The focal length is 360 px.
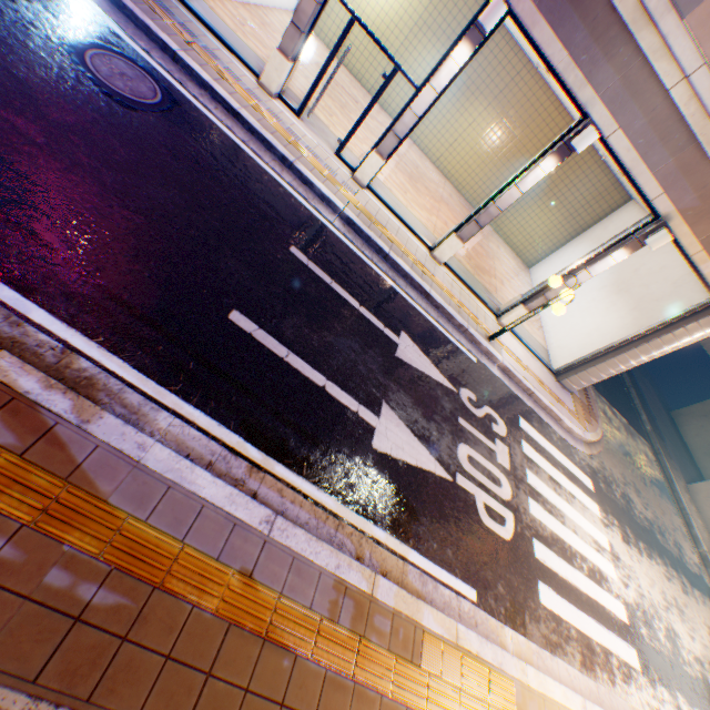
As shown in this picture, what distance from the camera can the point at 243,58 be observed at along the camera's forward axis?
26.8 feet

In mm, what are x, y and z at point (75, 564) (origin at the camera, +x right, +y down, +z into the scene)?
(-1997, 1497, 2541)

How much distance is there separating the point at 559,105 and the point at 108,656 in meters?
17.6

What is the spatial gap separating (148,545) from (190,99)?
7.41 metres

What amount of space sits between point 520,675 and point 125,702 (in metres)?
4.69

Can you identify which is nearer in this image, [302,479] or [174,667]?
[174,667]

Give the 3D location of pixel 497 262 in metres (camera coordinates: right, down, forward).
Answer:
(5.60, -3.64, 13.94)

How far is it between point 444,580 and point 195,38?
1097 centimetres

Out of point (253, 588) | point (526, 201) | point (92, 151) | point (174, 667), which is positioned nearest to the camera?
point (174, 667)

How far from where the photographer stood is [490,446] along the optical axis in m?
7.31

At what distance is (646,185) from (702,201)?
1.19 meters

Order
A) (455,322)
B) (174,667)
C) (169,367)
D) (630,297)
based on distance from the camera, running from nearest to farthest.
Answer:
(174,667) < (169,367) < (455,322) < (630,297)

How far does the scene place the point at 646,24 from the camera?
6.04 metres

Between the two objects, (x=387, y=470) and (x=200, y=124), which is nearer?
(x=387, y=470)

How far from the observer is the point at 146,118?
559 cm

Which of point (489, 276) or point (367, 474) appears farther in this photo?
point (489, 276)

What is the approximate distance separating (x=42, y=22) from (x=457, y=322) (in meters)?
8.97

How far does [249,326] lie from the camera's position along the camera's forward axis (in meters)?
4.85

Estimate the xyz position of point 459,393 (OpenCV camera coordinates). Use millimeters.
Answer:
(2234, 816, 7566)

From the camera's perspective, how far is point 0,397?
2.72 metres

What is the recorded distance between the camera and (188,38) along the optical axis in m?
7.16

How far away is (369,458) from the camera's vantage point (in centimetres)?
507

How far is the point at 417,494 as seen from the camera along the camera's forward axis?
17.5ft
